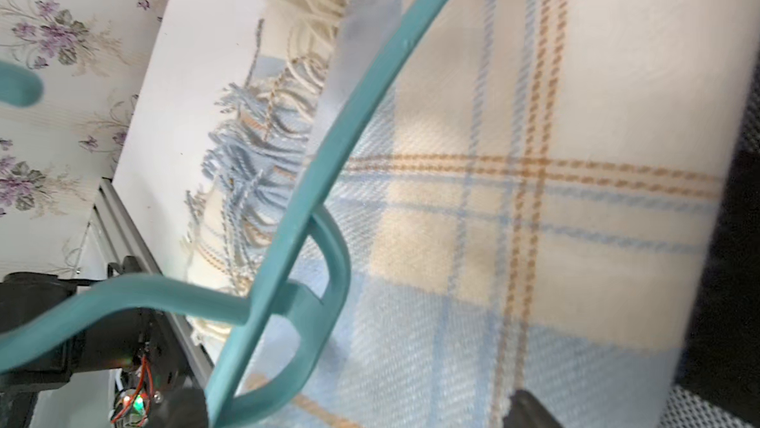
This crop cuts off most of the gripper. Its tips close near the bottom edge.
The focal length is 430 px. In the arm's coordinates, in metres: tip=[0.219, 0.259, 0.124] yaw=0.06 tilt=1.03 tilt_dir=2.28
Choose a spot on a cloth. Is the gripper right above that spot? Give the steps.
Cloth: at (522, 203)
Going straight down, the gripper lands at: (550, 365)
Offset right in the image: about 0.016 m (as if seen from straight overhead; perspective puts the point's pixel left of the landing spot)
Offset up in the image: about 0.051 m
Image right, in the arm's axes = (cos(yaw), sin(yaw)) = (cos(0.06), sin(0.06)) = (0.998, 0.060)
Image up, in the arm's axes = (-sin(yaw), cos(yaw)) = (-0.060, 0.998)
Move = offset right * image right + offset up * image up = 0.016 * (0.998, 0.060) + 0.051 * (-0.060, 0.998) = (0.013, 0.052) m
New position = tip + move = (0.219, 0.259) + (0.013, 0.052) = (0.232, 0.311) m
Distance to move = sqrt(0.013^2 + 0.052^2) = 0.054 m
Lined up (within 0.02 m)? 0.054 >= 0.02, so no
